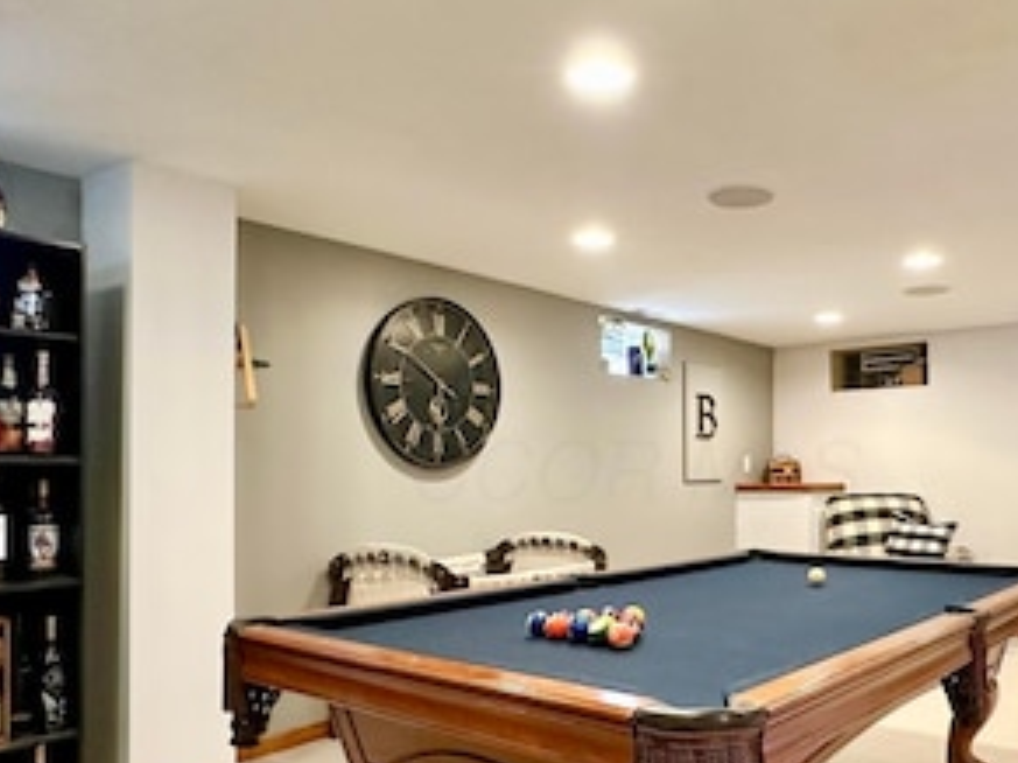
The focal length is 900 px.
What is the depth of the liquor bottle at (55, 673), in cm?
282.2
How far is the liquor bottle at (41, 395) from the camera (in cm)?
280.1
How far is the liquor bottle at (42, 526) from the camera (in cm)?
280.9
